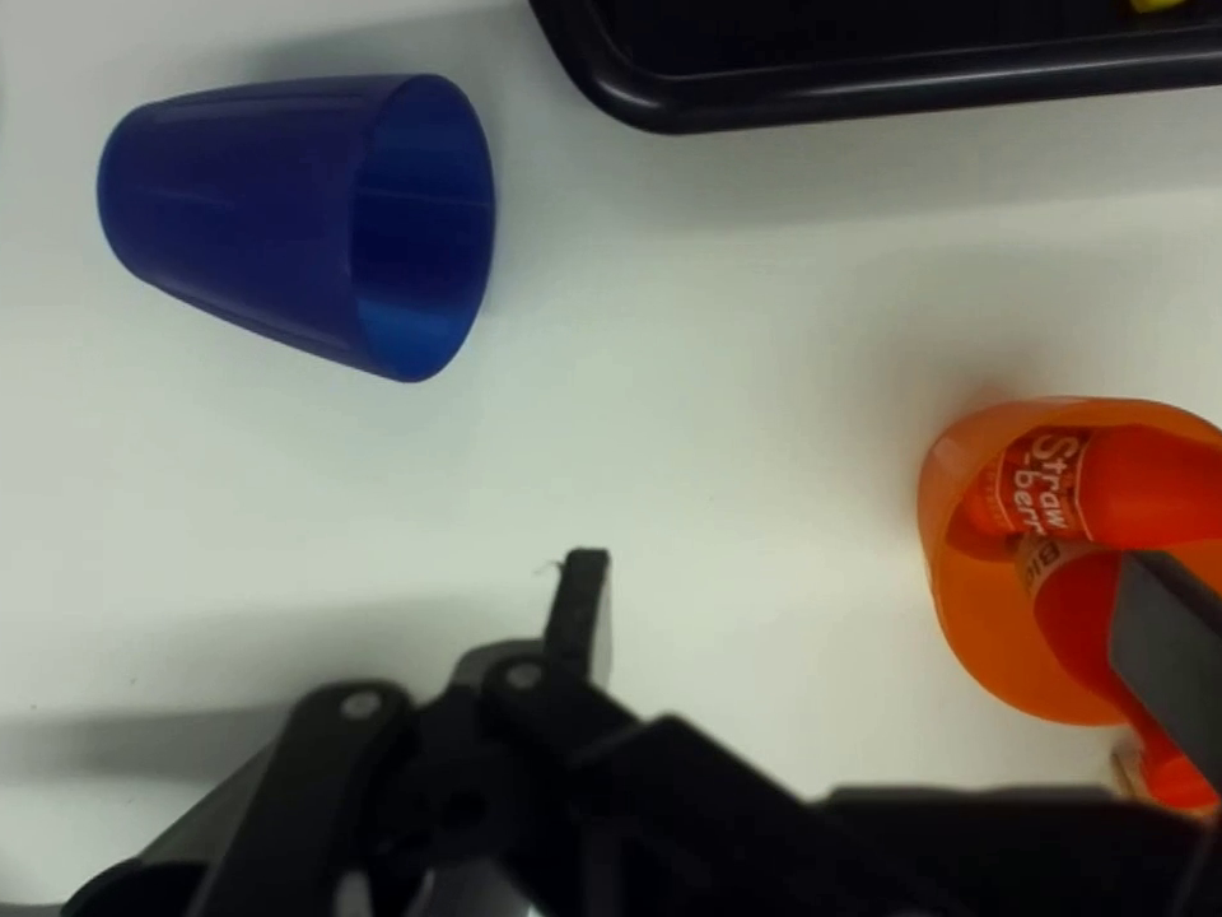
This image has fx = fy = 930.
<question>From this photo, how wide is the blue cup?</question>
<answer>6.5 centimetres</answer>
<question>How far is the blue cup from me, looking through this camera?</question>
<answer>21.6 centimetres</answer>
